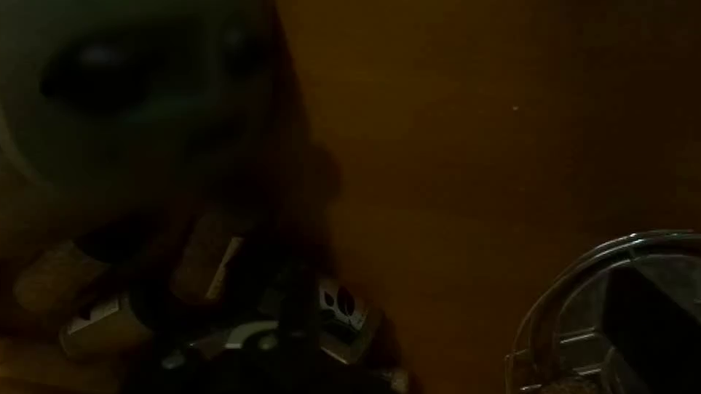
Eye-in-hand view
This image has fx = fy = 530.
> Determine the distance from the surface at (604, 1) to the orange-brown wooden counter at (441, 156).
Straight line: 11.6 centimeters.
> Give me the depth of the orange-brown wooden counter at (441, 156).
Approximately 31.7 centimeters.
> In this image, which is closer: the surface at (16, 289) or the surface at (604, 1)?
The nearer one is the surface at (604, 1).
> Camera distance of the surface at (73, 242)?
Approximately 34.0 centimeters.
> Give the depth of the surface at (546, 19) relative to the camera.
Around 28.2 centimeters.
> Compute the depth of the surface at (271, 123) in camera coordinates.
Around 33.1 centimeters.
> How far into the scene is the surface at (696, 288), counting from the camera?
About 30.9 centimeters.
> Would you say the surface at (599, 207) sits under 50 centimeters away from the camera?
yep
